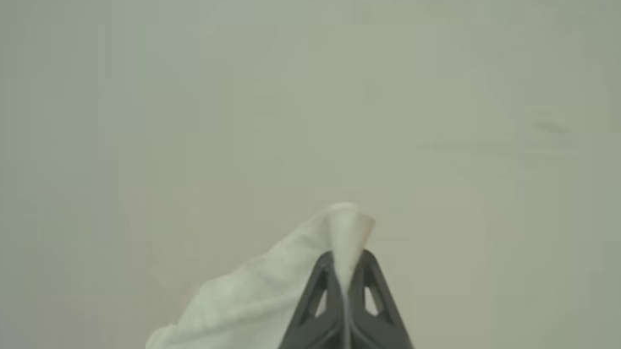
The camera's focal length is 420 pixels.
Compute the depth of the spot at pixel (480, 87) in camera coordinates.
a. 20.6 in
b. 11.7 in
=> b.
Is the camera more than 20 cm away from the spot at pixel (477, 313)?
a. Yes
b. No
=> a.
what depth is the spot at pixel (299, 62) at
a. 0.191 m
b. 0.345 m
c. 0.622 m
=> b.
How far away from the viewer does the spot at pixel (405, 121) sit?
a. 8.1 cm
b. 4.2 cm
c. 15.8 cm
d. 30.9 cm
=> d.
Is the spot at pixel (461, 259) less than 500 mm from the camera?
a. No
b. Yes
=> b.
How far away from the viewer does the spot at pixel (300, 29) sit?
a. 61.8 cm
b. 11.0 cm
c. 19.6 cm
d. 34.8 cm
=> d.
